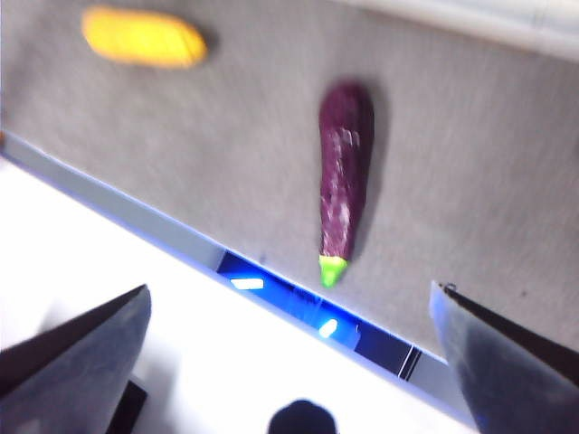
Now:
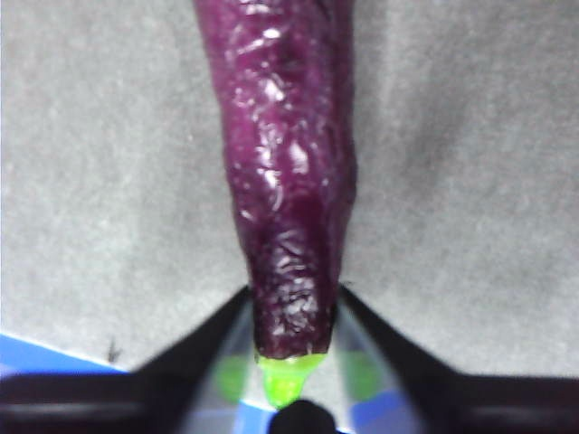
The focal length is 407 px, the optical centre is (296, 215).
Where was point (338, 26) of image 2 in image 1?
[359, 145]
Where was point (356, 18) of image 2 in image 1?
[377, 141]
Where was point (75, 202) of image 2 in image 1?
[263, 195]
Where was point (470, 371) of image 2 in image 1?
[408, 289]
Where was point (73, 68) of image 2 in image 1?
[275, 147]
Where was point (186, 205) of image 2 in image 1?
[303, 202]
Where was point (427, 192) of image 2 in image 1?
[397, 208]
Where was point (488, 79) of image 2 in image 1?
[424, 168]
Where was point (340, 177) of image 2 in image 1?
[354, 190]
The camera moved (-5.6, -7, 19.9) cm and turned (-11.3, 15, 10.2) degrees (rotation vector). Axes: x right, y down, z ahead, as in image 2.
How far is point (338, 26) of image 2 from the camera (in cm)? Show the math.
Match in image 1: (359, 145)
Lens distortion: small
Corrected for the turn = (359, 145) rotated by (11.3, -15, -10.2) degrees = (231, 57)
Disparity in x = 231 - 338 = -107 px
Pixels from centre = 231 - 296 = -65 px
Depth = (focal length * move right - pixels from centre * move ahead) / disparity = (407 * (-5.6) - (-65) * 19.9) / (-107) = (-2279.2 - (-1293.5)) / (-107) = -985.7 / (-107) = 9.2 cm
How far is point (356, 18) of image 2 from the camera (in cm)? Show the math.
Match in image 1: (377, 141)
Lens distortion: small
Corrected for the turn = (377, 141) rotated by (11.3, -15, -10.2) degrees = (249, 51)
Disparity in x = 249 - 356 = -107 px
Pixels from centre = 249 - 296 = -47 px
Depth = (focal length * move right - pixels from centre * move ahead) / disparity = (407 * (-5.6) - (-47) * 19.9) / (-107) = (-2279.2 - (-935.3)) / (-107) = -1343.9 / (-107) = 12.6 cm
